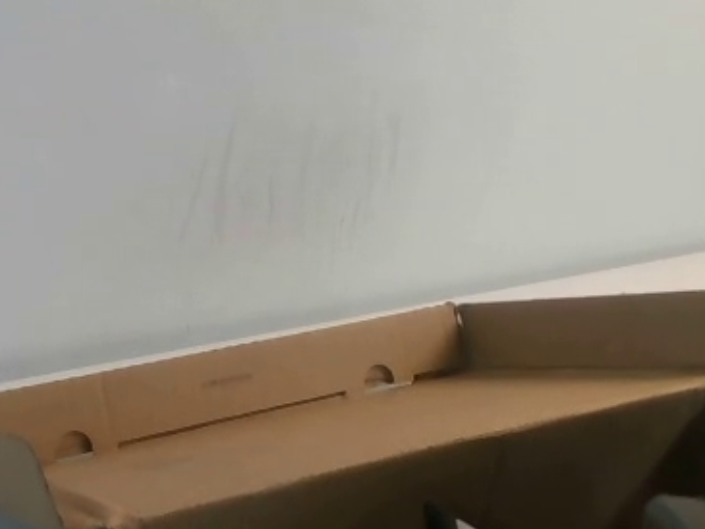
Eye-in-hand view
1. Distance of the point at <503, 43> from camera < 200 centimetres? Reply YES or NO.
YES
2. Which sits further from the lens, the point at <624, 417> or the point at <617, 319>?
the point at <617, 319>
3. Can you tell how far the point at <491, 306> is from the camera?
69.7 centimetres
4. In the actual world, the point at <29, 317> is how far from the point at <14, 228>?
6.0 centimetres
5. Let me know the depth of the point at <14, 228>.
63.6 centimetres
6. Does the point at <620, 508> or the point at <29, 317> sit farther from the camera?
the point at <29, 317>
7. Measure the point at <503, 43> to the point at <620, 508>, straight line.
32.6 centimetres
